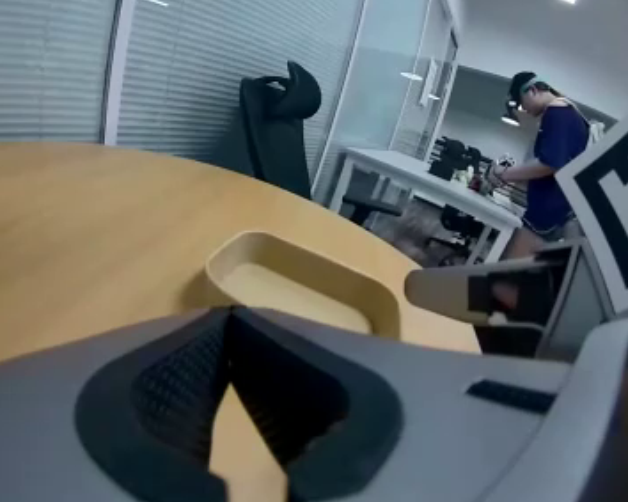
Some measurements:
From the lens, the spot at pixel (455, 300) is about 17.0 centimetres away.
Seen from the camera, the spot at pixel (423, 36) lies at a depth of 176.2 centimetres.
Measured from the camera, the farther of the spot at pixel (77, 109) and the spot at pixel (261, 48) is the spot at pixel (261, 48).
For the spot at pixel (199, 204) versus the spot at pixel (153, 304), the deeper object is the spot at pixel (199, 204).
The spot at pixel (361, 16) has a depth from the camera of 102.6 centimetres.
